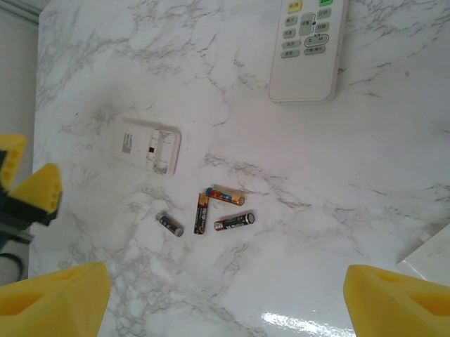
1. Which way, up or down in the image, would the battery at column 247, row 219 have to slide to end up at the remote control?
up
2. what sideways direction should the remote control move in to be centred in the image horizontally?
left
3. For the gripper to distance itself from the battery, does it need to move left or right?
left
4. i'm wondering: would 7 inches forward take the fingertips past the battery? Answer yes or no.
yes
